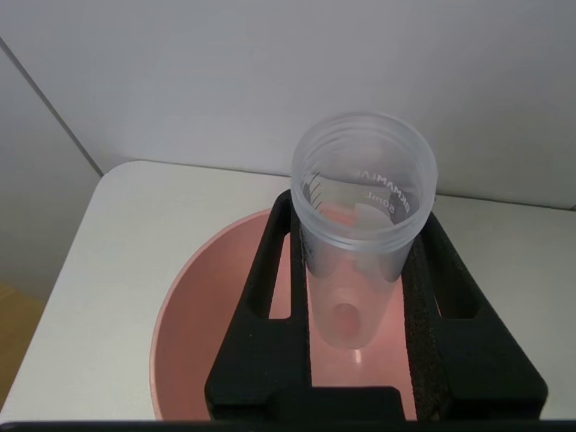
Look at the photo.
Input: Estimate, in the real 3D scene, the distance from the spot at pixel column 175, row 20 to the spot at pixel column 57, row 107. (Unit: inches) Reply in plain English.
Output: roughly 4.9in
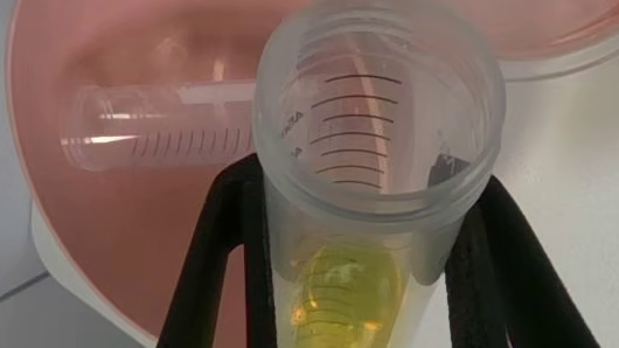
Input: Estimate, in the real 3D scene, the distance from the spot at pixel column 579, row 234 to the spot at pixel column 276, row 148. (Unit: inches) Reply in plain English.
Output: roughly 7.1in
